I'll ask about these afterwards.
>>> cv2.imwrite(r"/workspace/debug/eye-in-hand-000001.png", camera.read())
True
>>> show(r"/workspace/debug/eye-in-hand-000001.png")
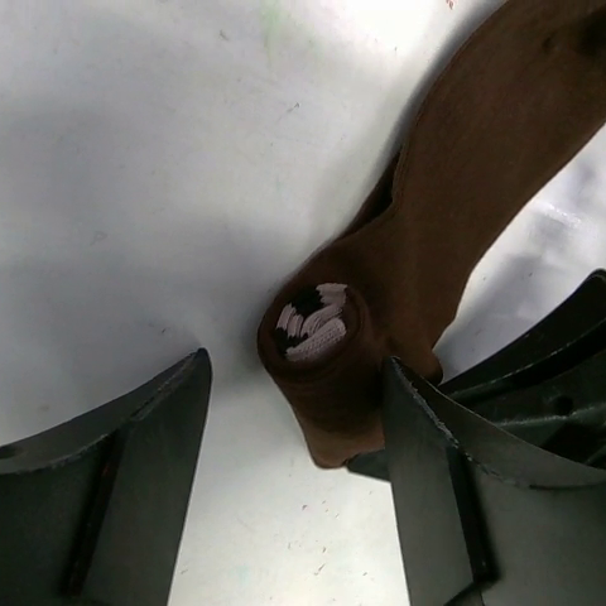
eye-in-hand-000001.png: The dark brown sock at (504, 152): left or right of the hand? Right
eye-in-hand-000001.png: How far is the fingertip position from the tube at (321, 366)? 1 cm
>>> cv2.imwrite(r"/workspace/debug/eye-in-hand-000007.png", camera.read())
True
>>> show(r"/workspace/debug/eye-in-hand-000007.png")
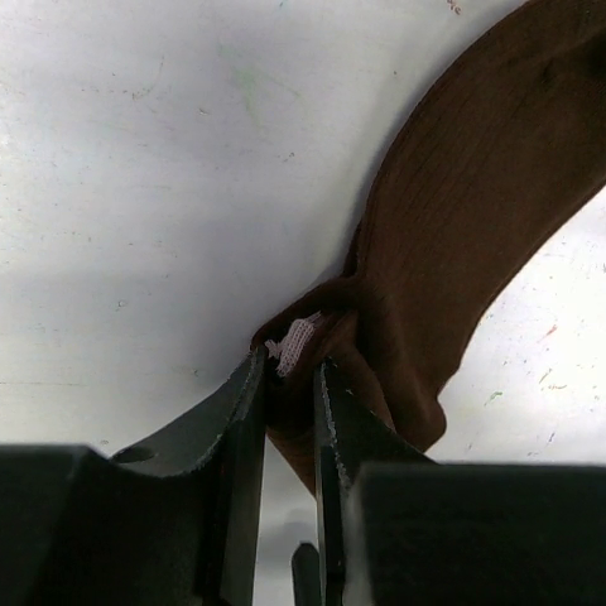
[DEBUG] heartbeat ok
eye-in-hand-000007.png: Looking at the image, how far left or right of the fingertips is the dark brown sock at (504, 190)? 7 cm right
